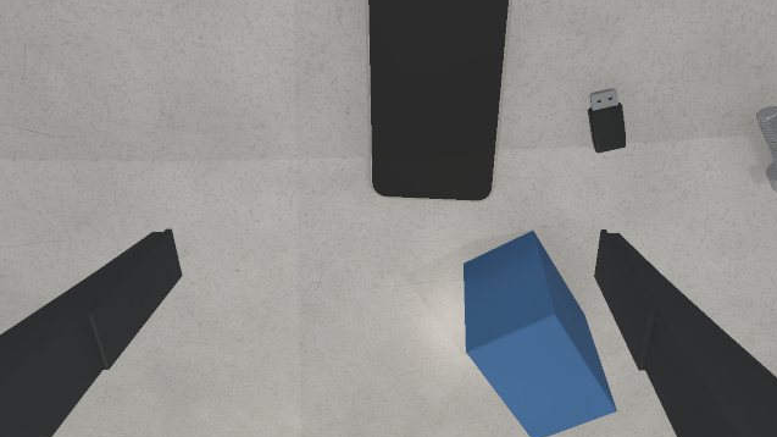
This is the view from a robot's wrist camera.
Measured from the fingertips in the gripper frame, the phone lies 1.0 centimeters to the right, 0.7 centimeters up and 18.4 centimeters forward.
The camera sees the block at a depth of 26.2 centimeters.
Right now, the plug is 21.3 centimeters from the gripper tips.
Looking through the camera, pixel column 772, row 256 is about 33.0 centimeters away.
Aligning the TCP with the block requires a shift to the right.
